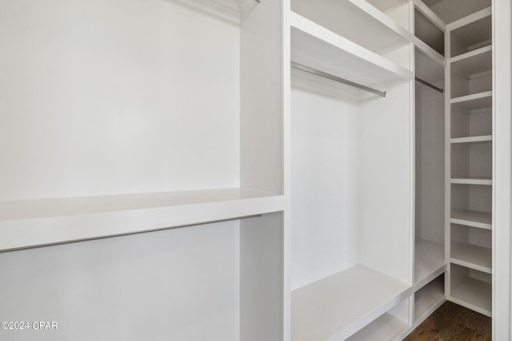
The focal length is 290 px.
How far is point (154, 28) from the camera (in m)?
1.278
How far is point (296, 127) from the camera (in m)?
1.805
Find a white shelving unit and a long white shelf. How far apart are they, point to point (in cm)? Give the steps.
White shelving unit: pixel (470, 160), depth ≈ 246.8 cm
Long white shelf: pixel (341, 56), depth ≈ 153.9 cm
Offset across the image ≈ 147.7 cm
Depth offset = 246.8 - 153.9 = 92.9 cm
Distance = sqrt(offset across the image^2 + depth offset^2) = sqrt(147.7^2 + 92.9^2) = 174.5 cm
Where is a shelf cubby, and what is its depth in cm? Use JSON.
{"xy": [471, 288], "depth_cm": 225.1}
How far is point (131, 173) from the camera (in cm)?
123.4
